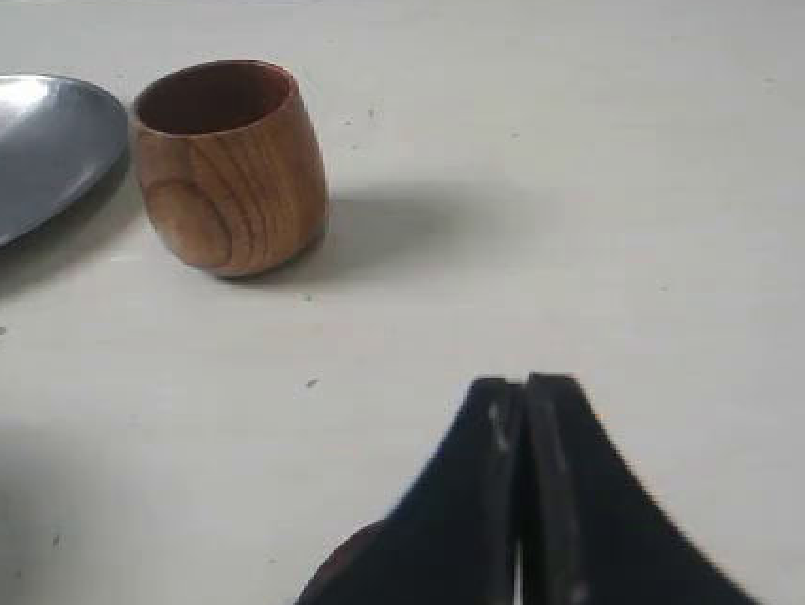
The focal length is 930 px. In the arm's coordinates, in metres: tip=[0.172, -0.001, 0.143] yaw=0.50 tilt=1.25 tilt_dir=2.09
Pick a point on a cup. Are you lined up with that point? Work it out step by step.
Cup: at (225, 152)
Spot straight below the gripper: below the image
Offset right in the image ≈ -0.121 m
Offset up in the image ≈ 0.216 m
Image right, in the arm's axes = (cos(yaw), sin(yaw)) = (cos(0.50), sin(0.50)) = (0.878, 0.479)
Image up, in the arm's axes = (-sin(yaw), cos(yaw)) = (-0.479, 0.878)
Move = offset right × image right + offset up × image up = -0.121 × (0.878, 0.479) + 0.216 × (-0.479, 0.878) = (-0.210, 0.132) m
Target = tip + move = (0.172, -0.001) + (-0.210, 0.132) = (-0.038, 0.131) m
Length of the move = √((-0.210)² + 0.132²) = 0.248 m
Lined up (within 0.02 m)? 0.248 ≥ 0.02, so no
